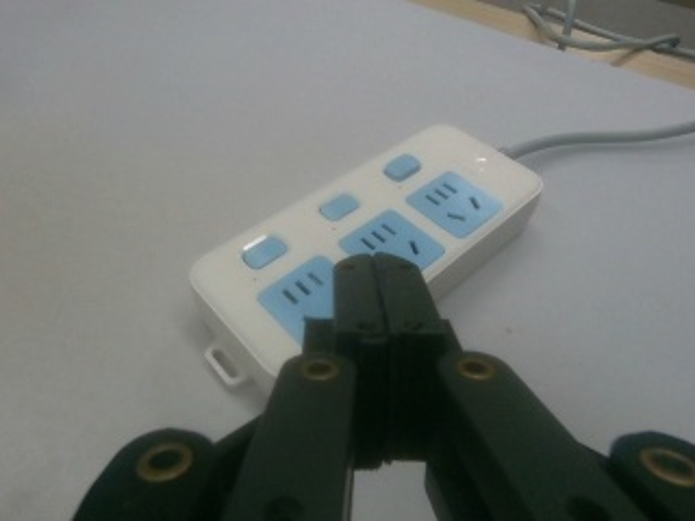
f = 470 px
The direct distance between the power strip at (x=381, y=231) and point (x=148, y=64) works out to 25.0 cm.
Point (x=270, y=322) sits 17.5 cm from the camera.
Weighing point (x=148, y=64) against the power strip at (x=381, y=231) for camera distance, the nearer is the power strip at (x=381, y=231).
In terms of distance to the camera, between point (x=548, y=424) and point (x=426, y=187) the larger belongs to point (x=426, y=187).
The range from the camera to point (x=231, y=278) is 18.6 cm.
